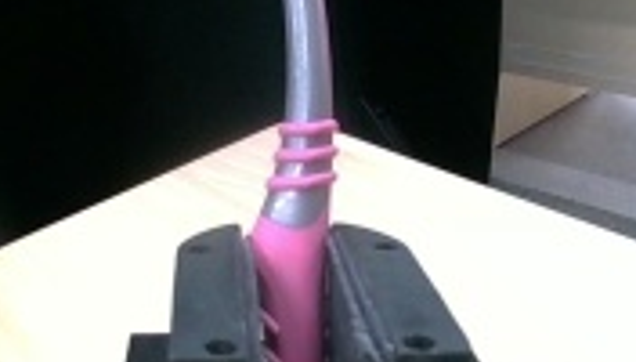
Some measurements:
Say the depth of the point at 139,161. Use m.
1.141
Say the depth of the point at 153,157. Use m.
1.153
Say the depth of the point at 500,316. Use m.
0.430
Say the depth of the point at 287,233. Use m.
0.101
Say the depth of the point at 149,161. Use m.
1.152
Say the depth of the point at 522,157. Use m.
2.053
